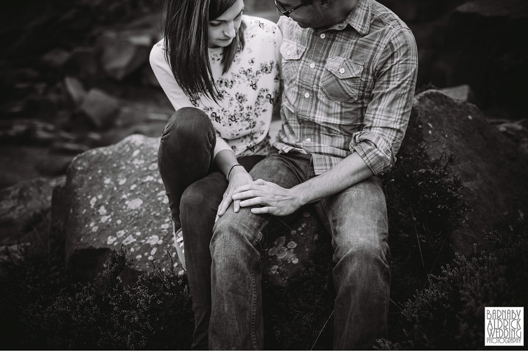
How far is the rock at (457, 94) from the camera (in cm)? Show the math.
Endpoints: (437, 90), (470, 86)
Physical size ≈ 31.2 cm
Size in the image = √((470 - 437)² + (90 - 86)²) = 33 px
Focal length ≈ 390 px
Depth = focal length × physical size / size in the image = 390 × 31.2 / 33 = 368.7 cm
